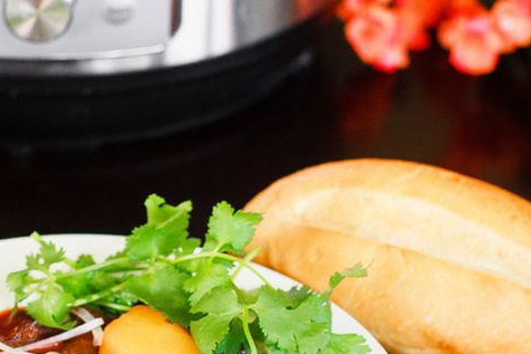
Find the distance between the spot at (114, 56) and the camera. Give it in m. 1.06
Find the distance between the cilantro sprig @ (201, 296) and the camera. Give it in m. 0.89
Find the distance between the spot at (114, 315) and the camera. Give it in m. 0.93
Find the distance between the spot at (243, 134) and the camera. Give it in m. 1.19
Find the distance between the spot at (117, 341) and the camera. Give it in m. 0.90
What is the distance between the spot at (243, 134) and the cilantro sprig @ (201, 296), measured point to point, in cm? 31
